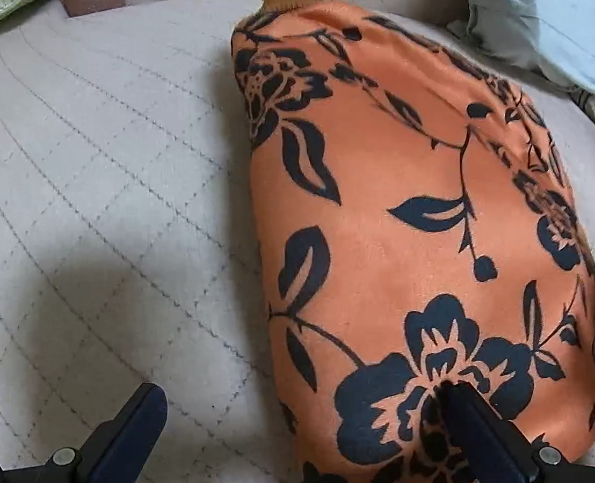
**From the viewpoint of this shot, is point 301,460 under 5 cm away? Yes or no?**
No

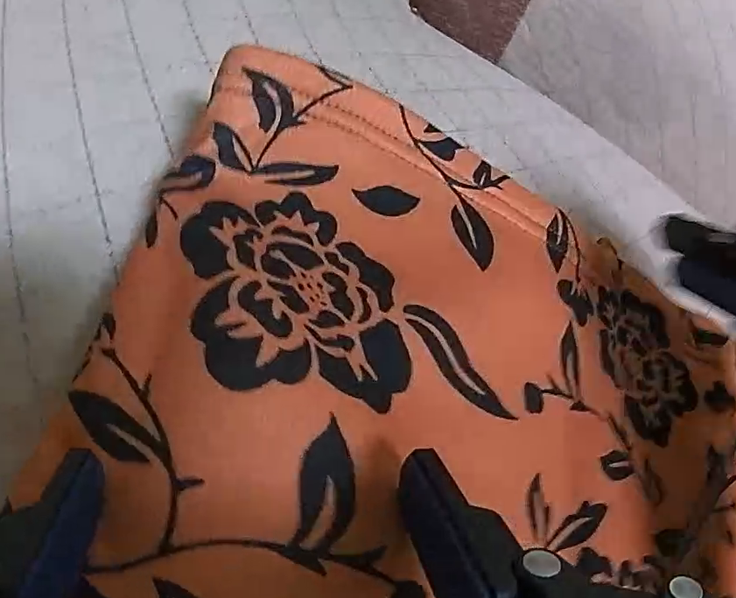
**From the viewpoint of this shot, is point 598,524 under 8 cm away? Yes or no?**
No

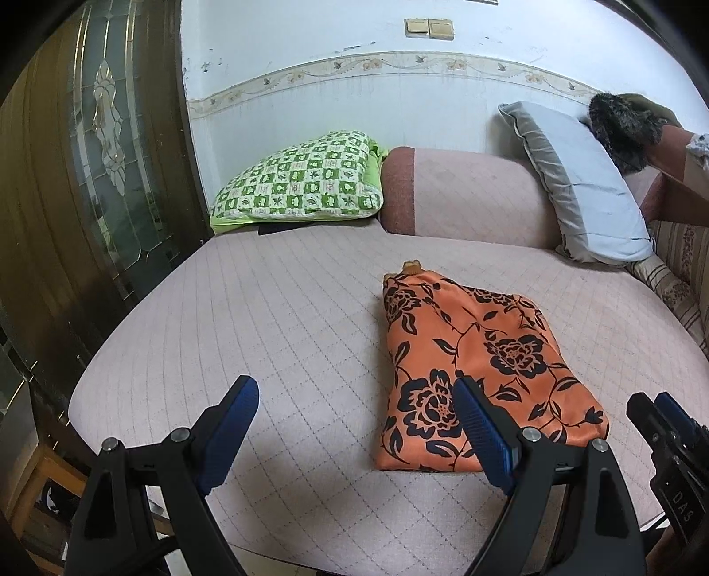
**From the viewpoint of this shot, is point 259,242 under 130 cm away? Yes or no?**
Yes

